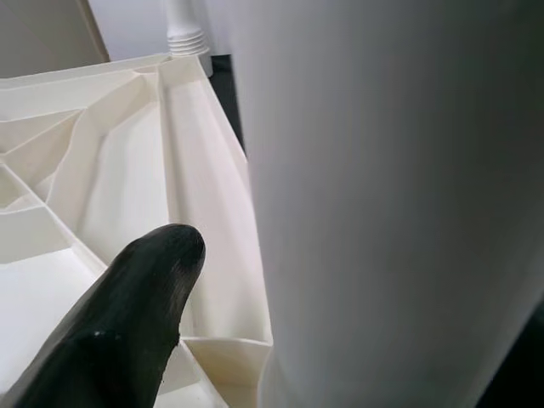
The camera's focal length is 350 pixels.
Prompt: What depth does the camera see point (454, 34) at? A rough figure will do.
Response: about 4 cm

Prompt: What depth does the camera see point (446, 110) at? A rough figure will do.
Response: about 4 cm

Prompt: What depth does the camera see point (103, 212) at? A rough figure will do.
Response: about 23 cm

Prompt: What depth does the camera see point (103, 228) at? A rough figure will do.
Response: about 21 cm

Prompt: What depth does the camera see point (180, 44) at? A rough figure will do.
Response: about 42 cm

